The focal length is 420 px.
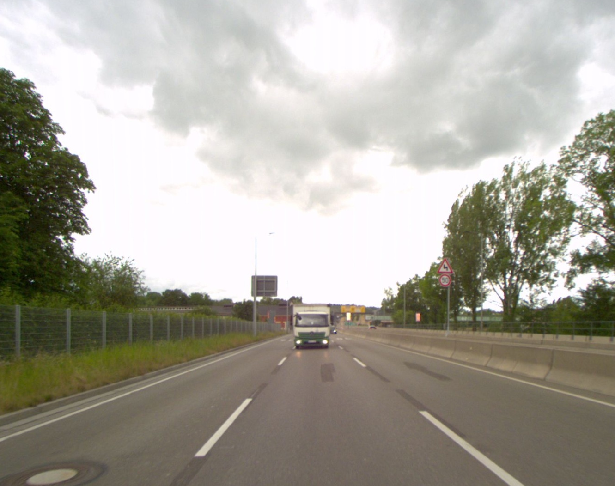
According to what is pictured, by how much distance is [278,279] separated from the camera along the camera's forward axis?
164 feet

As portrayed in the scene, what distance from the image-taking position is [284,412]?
7.67 m

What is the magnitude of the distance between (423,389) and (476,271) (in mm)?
46618

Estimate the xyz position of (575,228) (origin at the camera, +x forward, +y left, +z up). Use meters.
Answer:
(32.88, -20.73, 0.90)

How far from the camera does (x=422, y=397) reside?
28.4 feet

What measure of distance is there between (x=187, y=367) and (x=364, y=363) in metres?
7.23

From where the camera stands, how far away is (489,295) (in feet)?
179

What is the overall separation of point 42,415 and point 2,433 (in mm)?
1070

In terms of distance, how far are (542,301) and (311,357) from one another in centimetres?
4094

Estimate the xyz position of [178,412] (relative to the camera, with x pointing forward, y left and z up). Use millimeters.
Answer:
(8010, 2587, -3408)

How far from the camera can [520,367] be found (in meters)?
11.4

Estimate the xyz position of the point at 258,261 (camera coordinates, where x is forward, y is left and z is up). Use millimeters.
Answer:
(45156, 5129, -2254)

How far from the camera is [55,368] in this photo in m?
10.3

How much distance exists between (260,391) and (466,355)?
8.94 metres

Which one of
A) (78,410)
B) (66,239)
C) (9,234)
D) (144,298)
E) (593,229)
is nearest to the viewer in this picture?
(78,410)

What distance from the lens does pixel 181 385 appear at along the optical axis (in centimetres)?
1189

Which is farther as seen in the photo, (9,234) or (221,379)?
(9,234)

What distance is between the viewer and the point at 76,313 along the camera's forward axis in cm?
1755

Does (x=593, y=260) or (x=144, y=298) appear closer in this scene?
(x=593, y=260)

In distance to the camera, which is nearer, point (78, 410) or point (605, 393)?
point (605, 393)

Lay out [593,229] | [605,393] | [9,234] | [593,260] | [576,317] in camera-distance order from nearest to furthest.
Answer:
1. [605,393]
2. [9,234]
3. [593,229]
4. [593,260]
5. [576,317]

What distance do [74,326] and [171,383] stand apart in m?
6.87

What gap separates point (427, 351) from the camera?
66.8 feet
